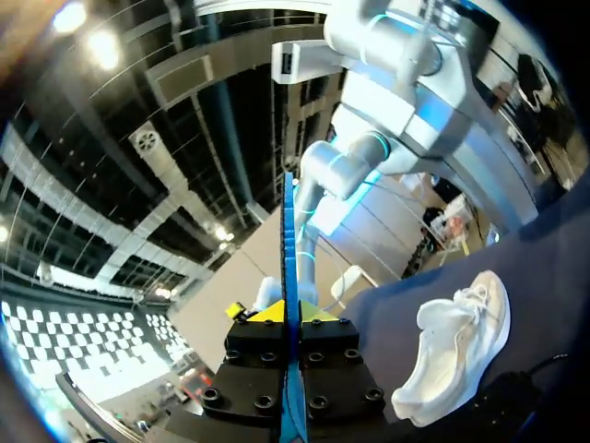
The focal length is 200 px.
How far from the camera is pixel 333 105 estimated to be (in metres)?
5.80

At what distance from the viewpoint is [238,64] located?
2.98m

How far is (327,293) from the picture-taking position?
7.139 ft

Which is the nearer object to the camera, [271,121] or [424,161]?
[424,161]

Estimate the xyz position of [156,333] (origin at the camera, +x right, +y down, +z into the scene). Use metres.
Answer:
(-4.954, 3.882, 4.949)

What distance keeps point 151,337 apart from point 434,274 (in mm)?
7945

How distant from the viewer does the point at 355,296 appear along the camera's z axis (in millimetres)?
1077

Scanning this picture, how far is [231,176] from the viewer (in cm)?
559.2

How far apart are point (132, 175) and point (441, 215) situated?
18.707 feet

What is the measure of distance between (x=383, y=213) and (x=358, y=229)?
1.586 feet

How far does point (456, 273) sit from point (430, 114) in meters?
0.44

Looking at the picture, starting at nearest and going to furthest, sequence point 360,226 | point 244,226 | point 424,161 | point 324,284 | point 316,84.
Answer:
point 424,161
point 324,284
point 360,226
point 316,84
point 244,226

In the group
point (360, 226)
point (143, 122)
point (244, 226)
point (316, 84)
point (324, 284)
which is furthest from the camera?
point (244, 226)

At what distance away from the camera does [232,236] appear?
7158mm

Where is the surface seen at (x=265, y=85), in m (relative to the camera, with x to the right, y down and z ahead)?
(-0.708, -3.635, 4.058)

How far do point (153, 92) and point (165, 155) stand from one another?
1.45 m

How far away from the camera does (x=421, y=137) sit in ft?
1.40

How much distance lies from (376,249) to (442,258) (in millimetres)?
910

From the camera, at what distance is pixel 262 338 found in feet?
0.24

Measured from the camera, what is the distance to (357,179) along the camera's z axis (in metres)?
0.52

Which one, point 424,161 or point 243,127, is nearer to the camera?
point 424,161

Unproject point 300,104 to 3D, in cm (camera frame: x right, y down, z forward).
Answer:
(23.4, -370.9, 514.6)

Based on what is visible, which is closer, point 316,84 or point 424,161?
point 424,161
